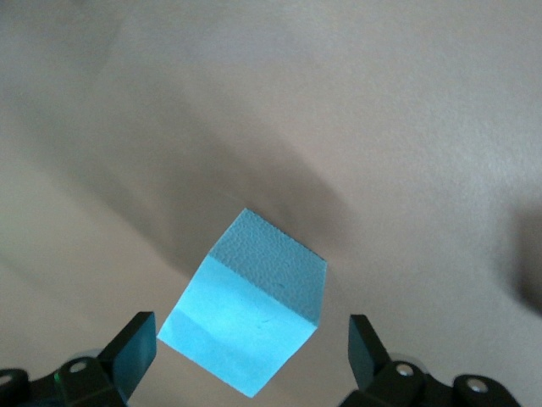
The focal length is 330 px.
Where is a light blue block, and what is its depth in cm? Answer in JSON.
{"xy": [247, 309], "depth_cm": 14.5}
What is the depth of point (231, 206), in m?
0.195
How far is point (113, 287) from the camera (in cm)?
23.5
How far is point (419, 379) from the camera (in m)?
0.100
